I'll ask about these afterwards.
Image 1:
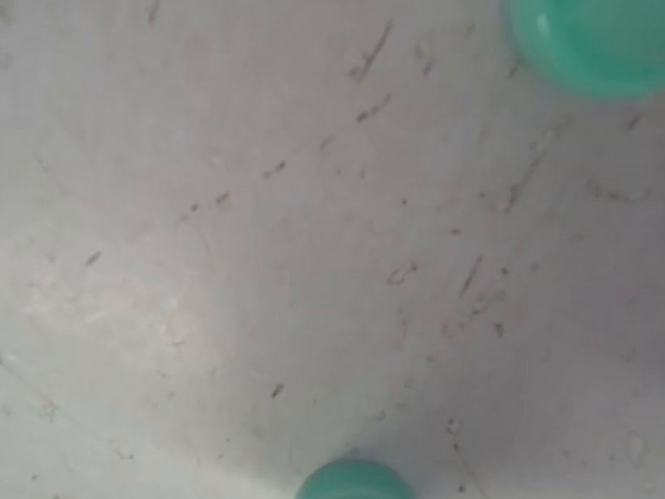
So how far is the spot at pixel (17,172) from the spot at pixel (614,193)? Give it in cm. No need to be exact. 10 cm
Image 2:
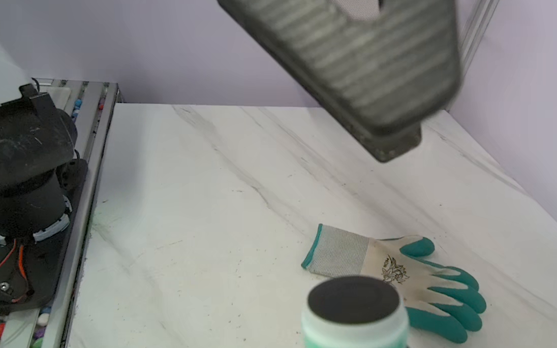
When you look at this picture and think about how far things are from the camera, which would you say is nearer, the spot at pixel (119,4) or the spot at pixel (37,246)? the spot at pixel (37,246)
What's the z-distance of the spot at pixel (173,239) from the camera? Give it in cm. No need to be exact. 44 cm
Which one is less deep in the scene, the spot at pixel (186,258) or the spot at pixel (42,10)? the spot at pixel (186,258)
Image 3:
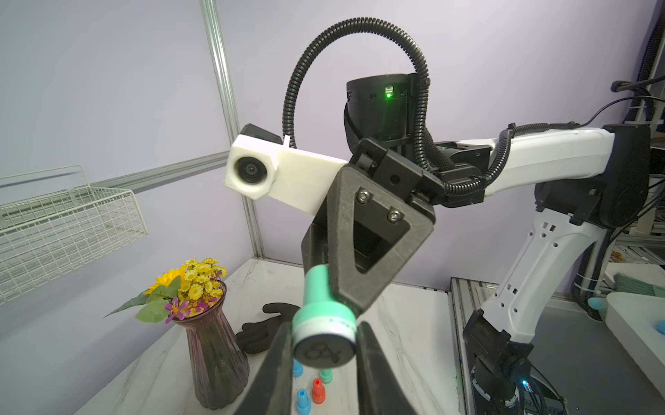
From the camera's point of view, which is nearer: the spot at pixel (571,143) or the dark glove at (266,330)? the spot at pixel (571,143)
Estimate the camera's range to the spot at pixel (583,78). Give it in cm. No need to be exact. 48 cm
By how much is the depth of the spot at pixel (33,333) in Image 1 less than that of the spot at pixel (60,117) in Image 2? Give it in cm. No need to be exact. 27 cm
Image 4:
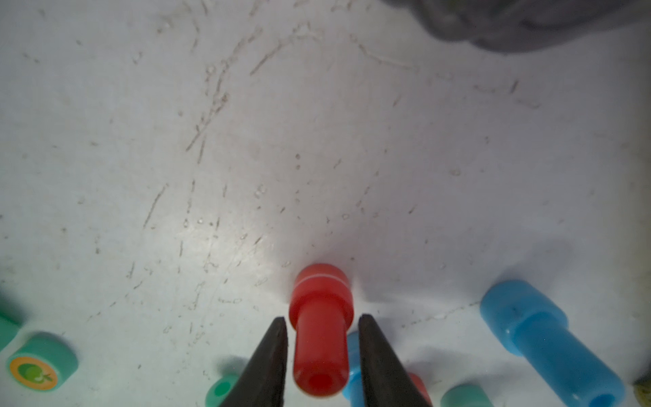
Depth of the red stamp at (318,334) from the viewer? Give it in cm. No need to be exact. 7 cm
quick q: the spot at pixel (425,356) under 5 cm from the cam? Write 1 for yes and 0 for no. 0
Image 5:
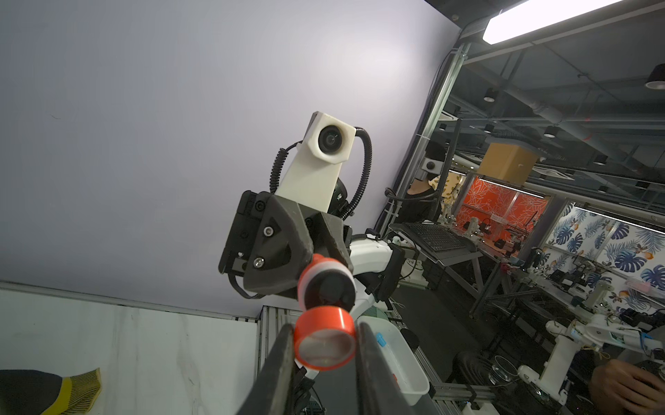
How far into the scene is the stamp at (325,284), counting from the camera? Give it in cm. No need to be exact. 10 cm
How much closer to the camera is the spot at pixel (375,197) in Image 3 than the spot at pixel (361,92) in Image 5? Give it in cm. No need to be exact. 49 cm
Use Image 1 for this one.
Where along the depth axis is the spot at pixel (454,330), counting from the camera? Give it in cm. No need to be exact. 9 cm
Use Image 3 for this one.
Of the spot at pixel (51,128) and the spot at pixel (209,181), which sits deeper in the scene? the spot at pixel (209,181)
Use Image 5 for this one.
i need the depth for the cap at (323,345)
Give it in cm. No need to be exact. 9 cm
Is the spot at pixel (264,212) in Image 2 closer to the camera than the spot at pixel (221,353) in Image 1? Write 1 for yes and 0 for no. 0
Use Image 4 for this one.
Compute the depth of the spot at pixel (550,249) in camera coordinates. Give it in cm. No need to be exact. 10 cm
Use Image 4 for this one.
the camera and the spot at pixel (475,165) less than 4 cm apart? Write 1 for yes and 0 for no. 0
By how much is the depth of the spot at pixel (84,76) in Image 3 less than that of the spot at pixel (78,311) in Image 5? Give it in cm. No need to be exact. 8 cm
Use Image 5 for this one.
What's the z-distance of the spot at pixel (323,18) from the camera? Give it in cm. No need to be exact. 56 cm
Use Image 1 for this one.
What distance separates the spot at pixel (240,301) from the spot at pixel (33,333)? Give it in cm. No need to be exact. 4 cm
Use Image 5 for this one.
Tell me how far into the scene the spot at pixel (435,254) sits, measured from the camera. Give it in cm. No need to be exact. 66 cm
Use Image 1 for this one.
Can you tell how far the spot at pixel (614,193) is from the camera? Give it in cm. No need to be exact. 9 cm
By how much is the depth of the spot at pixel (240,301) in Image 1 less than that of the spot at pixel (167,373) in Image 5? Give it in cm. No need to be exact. 41 cm
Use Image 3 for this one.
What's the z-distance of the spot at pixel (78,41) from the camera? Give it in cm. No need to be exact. 46 cm
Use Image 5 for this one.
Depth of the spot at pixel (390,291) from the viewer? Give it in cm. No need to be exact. 49 cm
